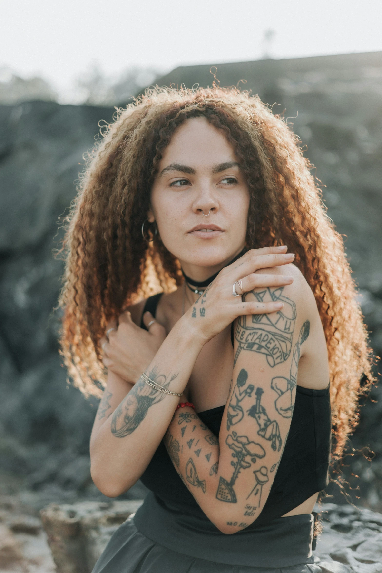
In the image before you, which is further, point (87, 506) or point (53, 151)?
point (53, 151)

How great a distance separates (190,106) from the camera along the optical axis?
186 cm

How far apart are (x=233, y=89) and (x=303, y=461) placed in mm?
1641

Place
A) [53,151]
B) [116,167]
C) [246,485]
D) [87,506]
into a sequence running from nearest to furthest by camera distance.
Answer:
[246,485] < [116,167] < [87,506] < [53,151]

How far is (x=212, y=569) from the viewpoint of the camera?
1605mm

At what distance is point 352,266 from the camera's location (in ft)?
19.9

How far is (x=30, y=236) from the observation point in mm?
7586

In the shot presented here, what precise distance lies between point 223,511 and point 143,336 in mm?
810

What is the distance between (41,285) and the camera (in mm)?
7105

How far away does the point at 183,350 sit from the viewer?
1.55 meters

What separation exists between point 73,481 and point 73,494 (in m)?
0.16

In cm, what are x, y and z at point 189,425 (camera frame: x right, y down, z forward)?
(-1, 46, 155)

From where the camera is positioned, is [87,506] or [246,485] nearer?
[246,485]

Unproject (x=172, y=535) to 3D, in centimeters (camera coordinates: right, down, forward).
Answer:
(-7, 93, 176)

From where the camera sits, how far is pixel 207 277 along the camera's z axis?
6.57 feet

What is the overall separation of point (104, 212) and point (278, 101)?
653cm

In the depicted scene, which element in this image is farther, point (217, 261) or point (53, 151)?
point (53, 151)

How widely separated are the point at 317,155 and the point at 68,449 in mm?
5615

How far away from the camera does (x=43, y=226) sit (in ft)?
24.7

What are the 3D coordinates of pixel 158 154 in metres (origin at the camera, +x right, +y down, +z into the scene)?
(-0.13, -0.53, 1.87)

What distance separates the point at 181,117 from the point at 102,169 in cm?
56

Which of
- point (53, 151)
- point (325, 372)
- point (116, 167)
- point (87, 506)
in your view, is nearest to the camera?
point (325, 372)

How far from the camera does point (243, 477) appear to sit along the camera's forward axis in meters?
1.35
